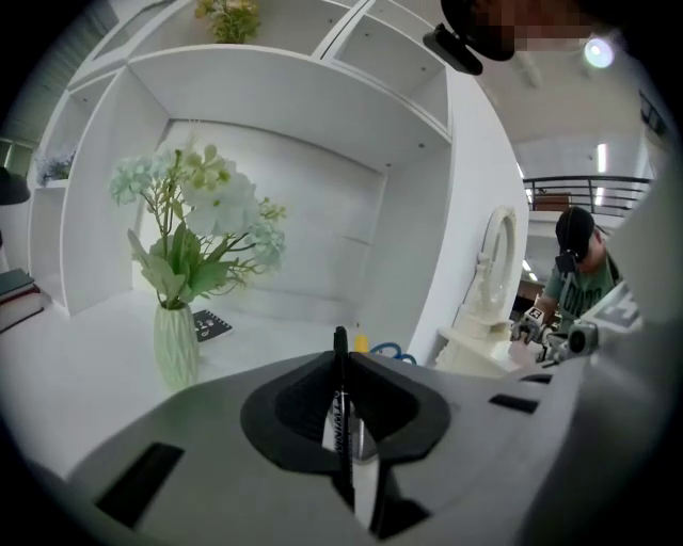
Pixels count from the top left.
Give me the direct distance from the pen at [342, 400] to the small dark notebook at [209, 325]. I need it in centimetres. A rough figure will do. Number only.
32
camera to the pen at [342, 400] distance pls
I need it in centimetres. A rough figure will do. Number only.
9
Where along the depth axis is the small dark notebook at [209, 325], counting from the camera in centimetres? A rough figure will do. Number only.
26
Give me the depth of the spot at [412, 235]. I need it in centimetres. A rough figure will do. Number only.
34
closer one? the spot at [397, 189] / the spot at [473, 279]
spot at [397, 189]
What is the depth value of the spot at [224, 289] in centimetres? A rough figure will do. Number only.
37
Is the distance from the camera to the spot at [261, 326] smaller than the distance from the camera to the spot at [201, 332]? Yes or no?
no
